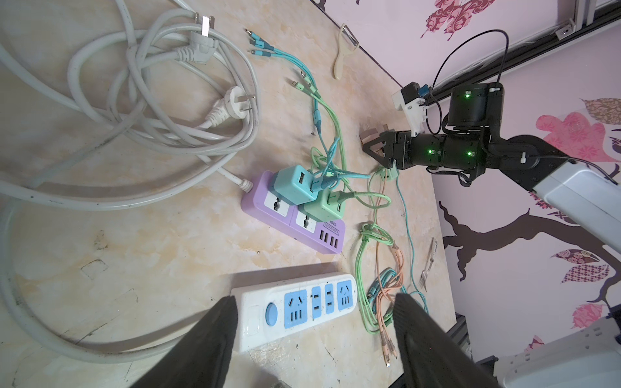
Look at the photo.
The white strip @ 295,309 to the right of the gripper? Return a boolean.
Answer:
False
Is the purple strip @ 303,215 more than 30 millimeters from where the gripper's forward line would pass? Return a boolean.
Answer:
True
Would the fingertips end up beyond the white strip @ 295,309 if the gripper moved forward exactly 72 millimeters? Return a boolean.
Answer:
False
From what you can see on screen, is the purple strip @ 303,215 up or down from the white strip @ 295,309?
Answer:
Up.
